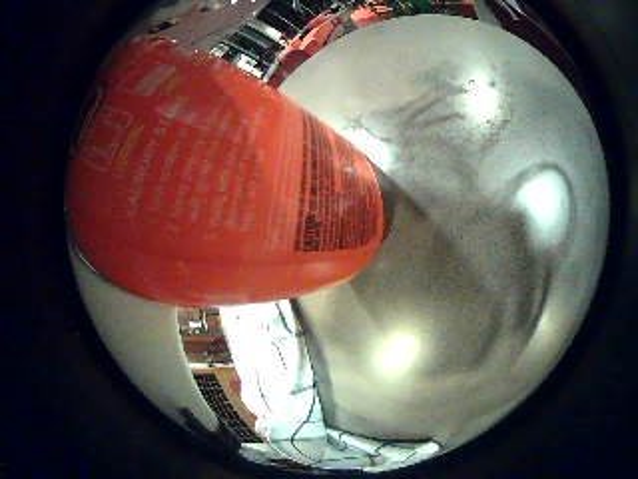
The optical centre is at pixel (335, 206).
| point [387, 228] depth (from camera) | 83 millimetres |
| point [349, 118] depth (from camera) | 124 millimetres |
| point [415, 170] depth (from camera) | 79 millimetres |
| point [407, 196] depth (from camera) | 79 millimetres |
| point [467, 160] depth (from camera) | 61 millimetres |
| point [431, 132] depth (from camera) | 76 millimetres |
